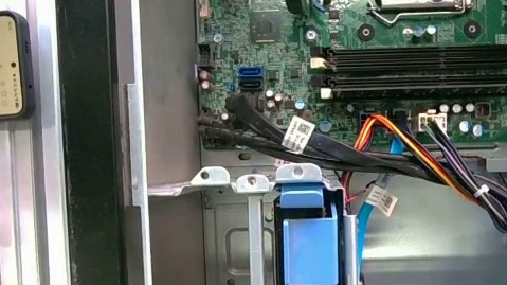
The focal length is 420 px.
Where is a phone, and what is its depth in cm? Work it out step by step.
Pixel: (1, 49)
Edge pixels: (3, 12), (3, 119)
Size in pixels = 119 - 12 = 107 px
Physical size ≈ 7.8 cm
Distance from the camera = focal length × physical size / size in pixels = 420 × 7.8 / 107 = 30.6 cm
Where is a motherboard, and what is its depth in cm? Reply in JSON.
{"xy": [333, 22], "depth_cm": 29.5}
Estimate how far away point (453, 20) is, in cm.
29.3
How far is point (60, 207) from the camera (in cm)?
32.4
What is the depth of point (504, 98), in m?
0.297
